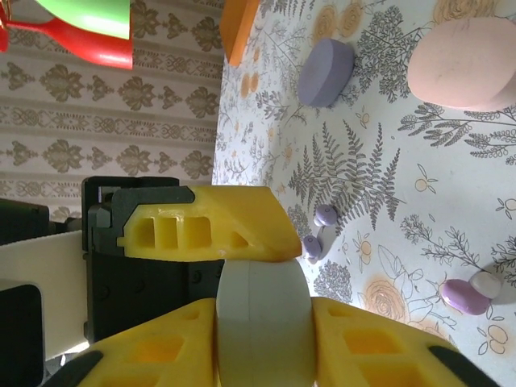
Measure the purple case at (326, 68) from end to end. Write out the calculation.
Physical size ≈ 5.5 cm
Opposite edges: (312, 106), (338, 41)
Size in pixels = √((338 − 312)² + (106 − 41)²) = 70 px
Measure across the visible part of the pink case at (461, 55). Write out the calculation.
Physical size ≈ 4.3 cm
Opposite edges: (461, 19), (461, 109)
Size in pixels = 109 − 19 = 90 px
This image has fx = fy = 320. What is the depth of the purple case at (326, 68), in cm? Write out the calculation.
Depth = focal length × physical size ÷ size in pixels = 320 × 5.5 ÷ 70 = 25.1 cm
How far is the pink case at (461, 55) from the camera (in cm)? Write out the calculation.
Depth = focal length × physical size ÷ size in pixels = 320 × 4.3 ÷ 90 = 15.3 cm
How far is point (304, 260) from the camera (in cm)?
32.2
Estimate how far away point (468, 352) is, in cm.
16.6
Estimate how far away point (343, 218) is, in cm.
26.8
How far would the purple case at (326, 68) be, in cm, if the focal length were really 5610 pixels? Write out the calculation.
Depth = focal length × physical size ÷ size in pixels = 5610 × 5.5 ÷ 70 = 440.8 cm
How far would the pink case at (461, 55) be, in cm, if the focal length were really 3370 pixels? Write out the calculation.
Depth = focal length × physical size ÷ size in pixels = 3370 × 4.3 ÷ 90 = 161.0 cm
